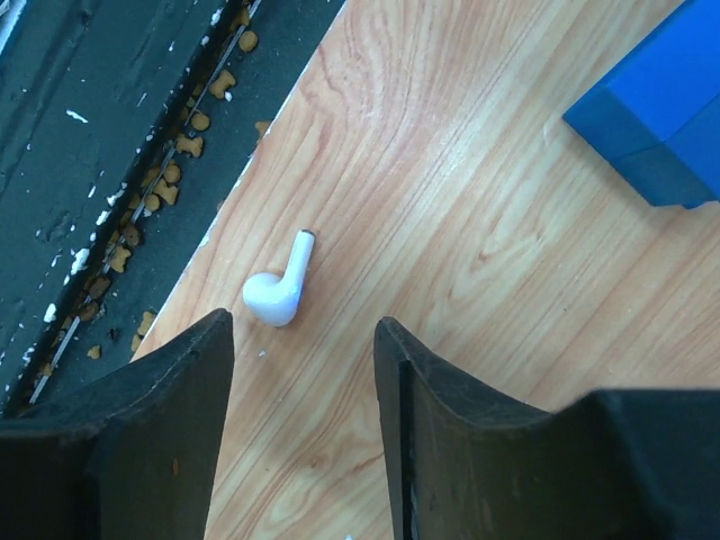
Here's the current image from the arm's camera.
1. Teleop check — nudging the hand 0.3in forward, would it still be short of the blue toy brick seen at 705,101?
yes
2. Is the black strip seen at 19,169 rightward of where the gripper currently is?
no
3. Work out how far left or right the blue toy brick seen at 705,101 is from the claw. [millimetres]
95mm to the right to line up with the blue toy brick seen at 705,101.
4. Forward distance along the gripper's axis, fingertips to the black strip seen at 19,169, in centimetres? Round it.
Around 6cm forward.
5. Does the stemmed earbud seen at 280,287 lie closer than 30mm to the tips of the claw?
yes
